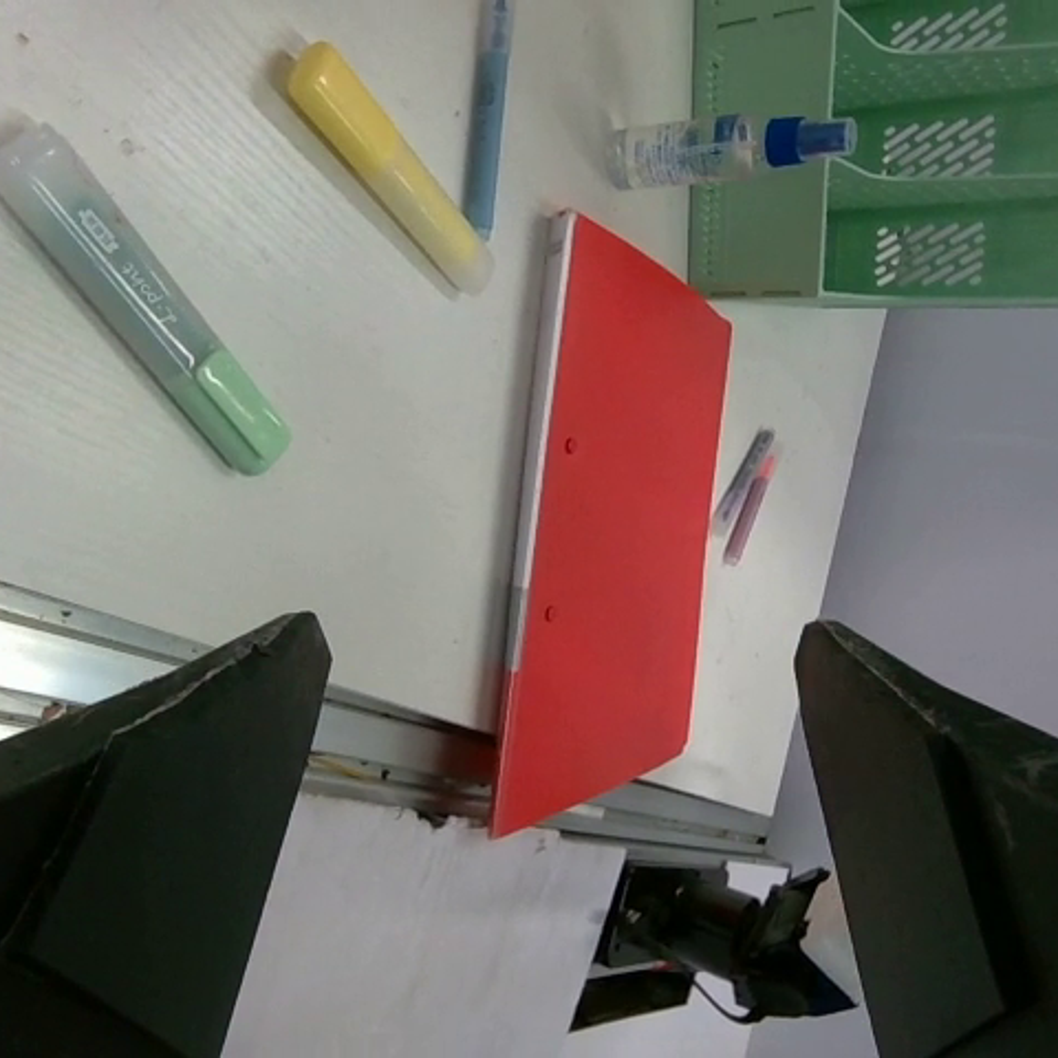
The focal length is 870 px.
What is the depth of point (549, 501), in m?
0.434
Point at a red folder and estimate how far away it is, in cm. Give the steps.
Position in the image: (633, 347)
Endpoints: (585, 801), (643, 256)
Apparent span = √((643 - 585)² + (801 - 256)²) = 548 px
True span ≈ 31.5 cm
Distance = focal length × true span / apparent span = 870 × 31.5 / 548 = 50.0 cm
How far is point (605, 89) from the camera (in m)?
0.460
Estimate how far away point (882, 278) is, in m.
0.735
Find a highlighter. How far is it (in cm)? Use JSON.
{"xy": [329, 93], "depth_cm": 29.4}
